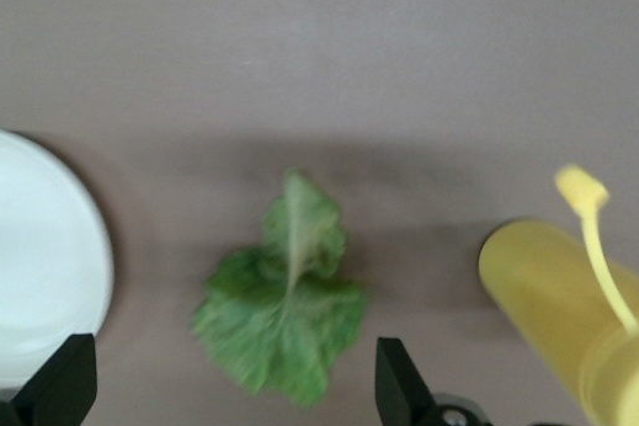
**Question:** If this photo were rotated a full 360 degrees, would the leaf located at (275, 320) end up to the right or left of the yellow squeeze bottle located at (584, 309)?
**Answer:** left

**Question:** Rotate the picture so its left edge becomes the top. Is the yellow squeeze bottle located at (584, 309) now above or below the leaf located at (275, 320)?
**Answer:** below

